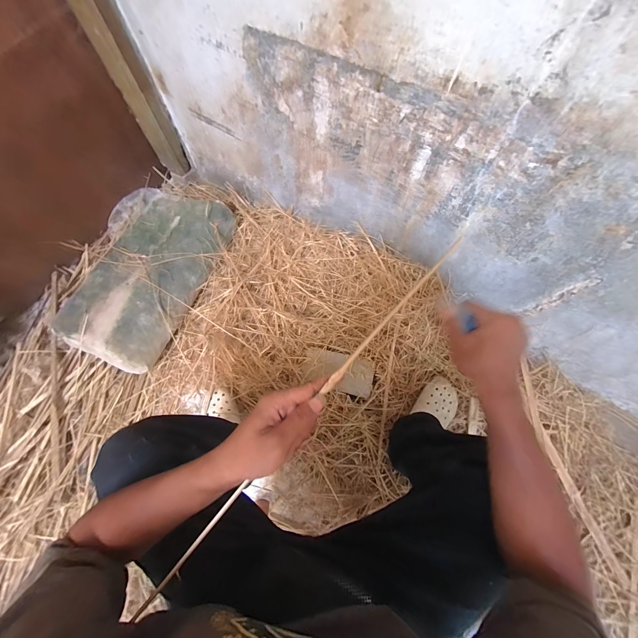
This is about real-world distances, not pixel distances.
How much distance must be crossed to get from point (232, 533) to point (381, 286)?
68.9cm

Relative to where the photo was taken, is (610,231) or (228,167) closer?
(610,231)

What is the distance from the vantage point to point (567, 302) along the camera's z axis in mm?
675

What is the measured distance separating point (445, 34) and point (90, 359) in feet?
3.772

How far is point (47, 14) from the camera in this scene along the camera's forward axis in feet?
2.278

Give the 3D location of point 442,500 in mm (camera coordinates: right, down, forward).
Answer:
(194, 285, 449)

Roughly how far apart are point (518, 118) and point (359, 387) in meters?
0.660

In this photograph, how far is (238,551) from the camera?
1.576 ft

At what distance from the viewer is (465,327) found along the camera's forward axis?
321 millimetres

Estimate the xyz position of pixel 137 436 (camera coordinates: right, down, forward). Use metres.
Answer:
(-0.254, 0.164, 0.399)

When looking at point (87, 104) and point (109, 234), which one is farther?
point (109, 234)

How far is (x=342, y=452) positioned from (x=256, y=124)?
92.2 cm

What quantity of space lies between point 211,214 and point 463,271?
79.6 cm

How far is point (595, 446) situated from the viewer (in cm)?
81.5

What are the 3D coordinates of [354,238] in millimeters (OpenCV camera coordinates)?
(107, -246, 877)

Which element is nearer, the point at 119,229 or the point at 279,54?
the point at 279,54

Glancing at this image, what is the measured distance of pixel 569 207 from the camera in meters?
0.509

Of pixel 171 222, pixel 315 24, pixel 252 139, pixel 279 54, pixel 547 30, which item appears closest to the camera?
pixel 547 30

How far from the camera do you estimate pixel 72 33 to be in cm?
74.4

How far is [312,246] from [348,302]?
0.238m

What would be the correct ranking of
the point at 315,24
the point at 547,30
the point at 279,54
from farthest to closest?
the point at 279,54
the point at 315,24
the point at 547,30

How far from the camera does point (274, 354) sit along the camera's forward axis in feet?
2.765

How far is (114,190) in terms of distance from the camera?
1.142 meters
